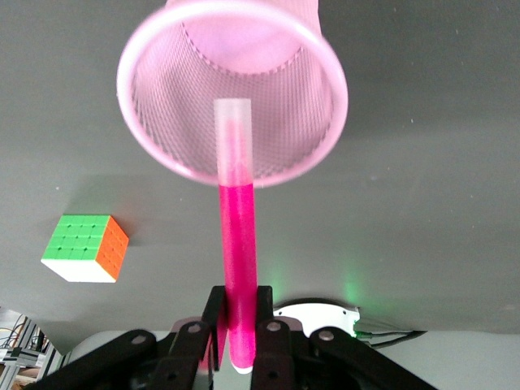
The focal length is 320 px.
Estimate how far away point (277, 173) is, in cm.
15.6
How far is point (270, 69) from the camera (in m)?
0.207
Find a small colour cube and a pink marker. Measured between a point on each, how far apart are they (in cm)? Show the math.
Small colour cube: pixel (87, 245), depth ≈ 34.7 cm
Pink marker: pixel (231, 111), depth ≈ 11.7 cm
Offset in the image plane ≈ 20.2 cm
Depth offset = 34.7 − 11.7 = 23.0 cm
Total distance = √(offset in the image plane² + depth offset²) = √(20.2² + 23.0²) = 30.6 cm
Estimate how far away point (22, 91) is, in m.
0.233
